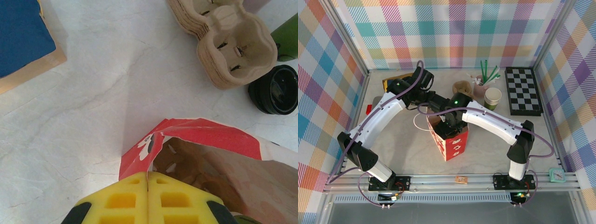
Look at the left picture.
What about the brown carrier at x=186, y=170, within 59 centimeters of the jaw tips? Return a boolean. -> true
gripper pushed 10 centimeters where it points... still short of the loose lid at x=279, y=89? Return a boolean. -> true
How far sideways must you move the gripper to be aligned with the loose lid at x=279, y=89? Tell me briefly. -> It comes to 25.8 centimeters right.
